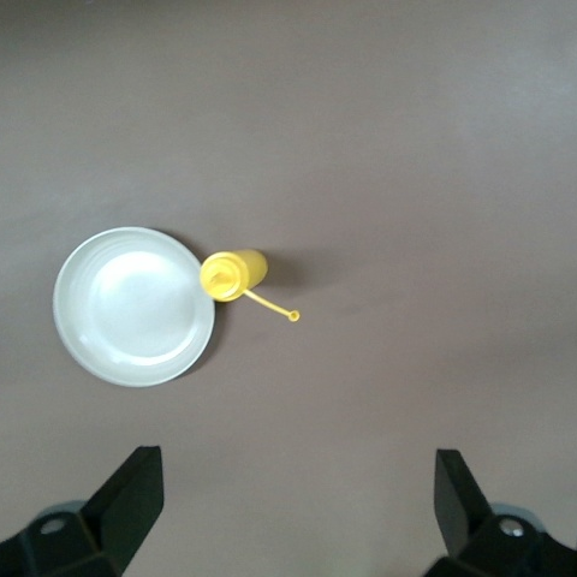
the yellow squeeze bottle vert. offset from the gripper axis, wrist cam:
up by 0.043 metres
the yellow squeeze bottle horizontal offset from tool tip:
left by 0.084 metres
